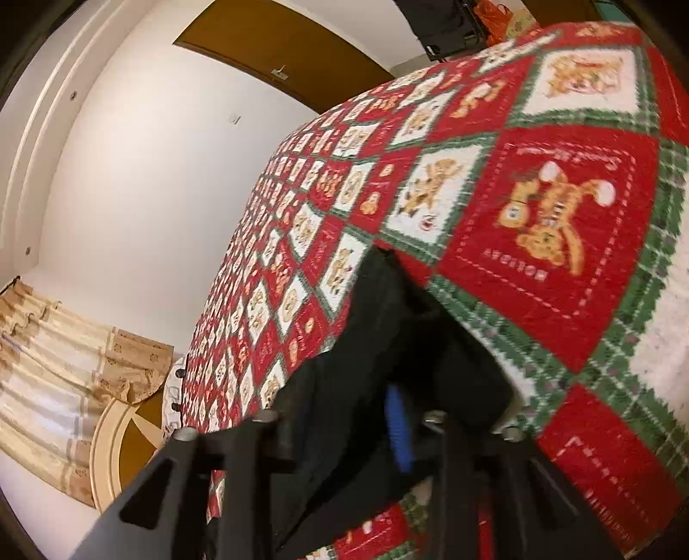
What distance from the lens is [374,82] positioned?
1.993 meters

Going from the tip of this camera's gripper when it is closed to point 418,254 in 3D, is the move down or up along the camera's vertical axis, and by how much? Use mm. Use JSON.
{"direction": "up", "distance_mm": 72}

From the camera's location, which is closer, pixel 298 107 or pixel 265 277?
pixel 265 277

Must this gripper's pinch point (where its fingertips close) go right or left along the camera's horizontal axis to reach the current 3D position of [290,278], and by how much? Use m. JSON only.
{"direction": "left", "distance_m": 0.103}

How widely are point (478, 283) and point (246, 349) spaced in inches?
19.94

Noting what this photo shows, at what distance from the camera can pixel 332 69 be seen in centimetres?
179.9

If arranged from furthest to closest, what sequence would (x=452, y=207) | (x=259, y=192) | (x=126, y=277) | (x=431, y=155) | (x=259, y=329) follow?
(x=126, y=277) → (x=259, y=192) → (x=259, y=329) → (x=431, y=155) → (x=452, y=207)

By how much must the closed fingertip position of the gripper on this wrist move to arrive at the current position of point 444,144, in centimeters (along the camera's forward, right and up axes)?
(11.3, 10.4, 20.2)

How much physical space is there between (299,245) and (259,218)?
0.555 meters

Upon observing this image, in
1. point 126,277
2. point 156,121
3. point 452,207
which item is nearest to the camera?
point 452,207

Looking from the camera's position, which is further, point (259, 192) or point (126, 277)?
point (126, 277)

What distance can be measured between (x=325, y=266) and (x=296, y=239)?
18.8 cm

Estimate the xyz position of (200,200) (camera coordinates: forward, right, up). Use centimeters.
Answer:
(187.4, -123.9, 80.1)

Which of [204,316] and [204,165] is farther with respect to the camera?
[204,165]

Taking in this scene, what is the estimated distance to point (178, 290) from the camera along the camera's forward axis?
2.011 meters

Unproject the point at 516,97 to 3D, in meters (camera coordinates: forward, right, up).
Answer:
(0.170, 0.171, 0.202)

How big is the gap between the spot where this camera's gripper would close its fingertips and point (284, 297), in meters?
0.350

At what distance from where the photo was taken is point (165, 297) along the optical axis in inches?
77.42

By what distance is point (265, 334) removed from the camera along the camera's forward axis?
0.472 meters

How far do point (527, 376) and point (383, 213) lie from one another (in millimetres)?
233

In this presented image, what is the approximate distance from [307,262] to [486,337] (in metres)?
0.326

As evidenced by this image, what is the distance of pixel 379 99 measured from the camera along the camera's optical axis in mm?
478

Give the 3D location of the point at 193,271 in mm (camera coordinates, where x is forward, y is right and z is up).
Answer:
(2028, -1344, 213)

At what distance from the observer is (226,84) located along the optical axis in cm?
156.4

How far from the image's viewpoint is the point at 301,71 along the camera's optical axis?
1.720 metres

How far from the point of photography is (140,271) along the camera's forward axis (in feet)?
5.877

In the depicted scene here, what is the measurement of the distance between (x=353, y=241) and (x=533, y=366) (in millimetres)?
255
